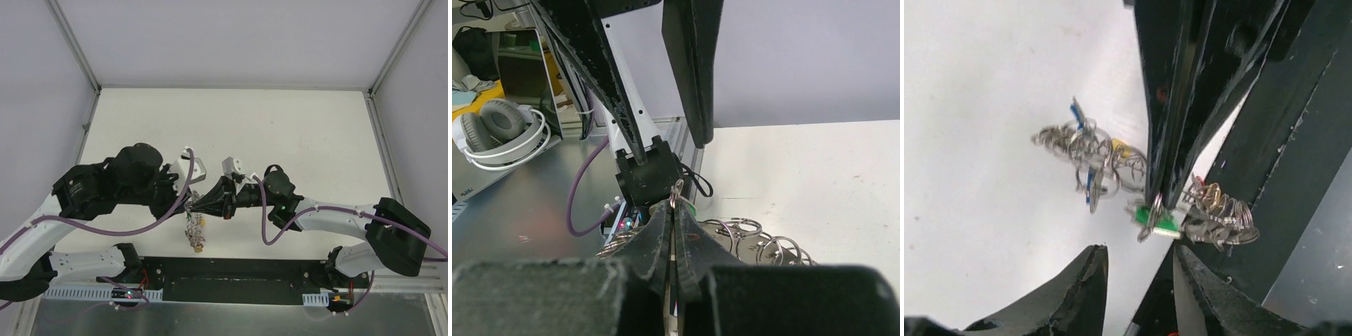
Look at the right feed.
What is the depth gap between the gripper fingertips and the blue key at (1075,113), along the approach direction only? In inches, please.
10 in from the fingertips.

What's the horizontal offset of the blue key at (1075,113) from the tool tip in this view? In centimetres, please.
Best guess: 7 cm to the left.

